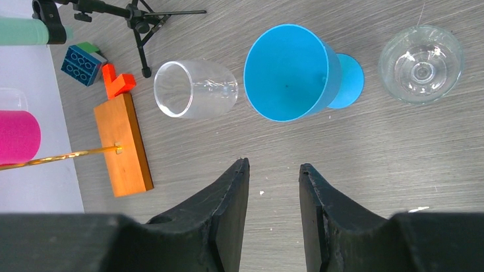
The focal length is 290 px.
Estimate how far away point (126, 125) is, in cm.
59.8
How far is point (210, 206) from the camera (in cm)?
8.3
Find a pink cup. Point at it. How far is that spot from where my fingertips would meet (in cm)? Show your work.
Where the fingertips would meet: at (272, 165), depth ≈ 14.9 cm
Pink cup: at (17, 123), depth ≈ 39.1 cm
Forward = object depth − fingertip depth = 39.1 − 14.9 = 24.2 cm
Right of the fingertips ≈ -35.8 cm
Down from the fingertips ≈ -3.0 cm
Total distance = √(forward² + right² + down²) = √(24.2² + (-35.8)² + (-3.0)²) = 43.3 cm
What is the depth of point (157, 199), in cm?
60.5
